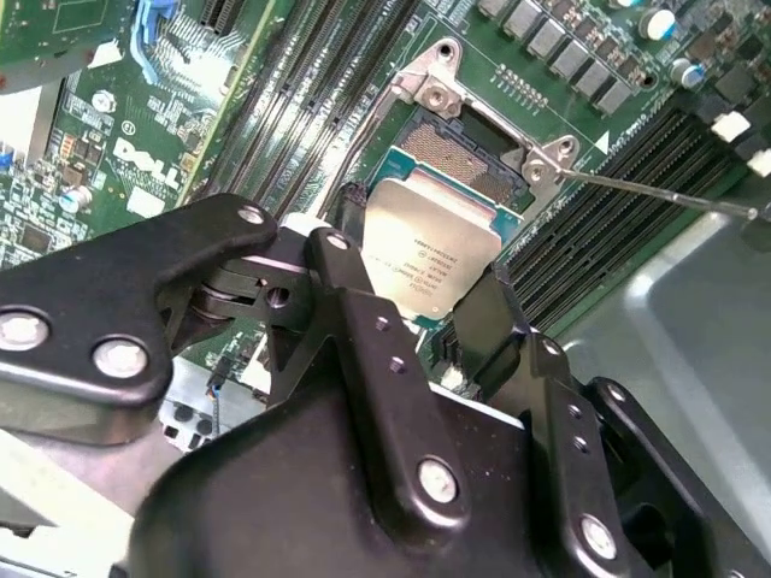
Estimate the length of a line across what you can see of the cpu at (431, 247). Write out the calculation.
True size ≈ 4.3 cm
Endpoints: (363, 208), (480, 276)
Size in the image = sqrt((480 - 363)^2 + (276 - 208)^2) = 135 px
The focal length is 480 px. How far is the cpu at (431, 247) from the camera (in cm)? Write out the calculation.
Distance = focal length * true size / size in the image = 480 * 4.3 / 135 = 15.3 cm
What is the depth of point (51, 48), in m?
0.12
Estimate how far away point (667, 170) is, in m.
0.17
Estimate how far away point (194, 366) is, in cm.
26.7
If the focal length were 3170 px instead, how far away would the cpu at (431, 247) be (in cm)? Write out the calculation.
Distance = focal length * true size / size in the image = 3170 * 4.3 / 135 = 101.0 cm
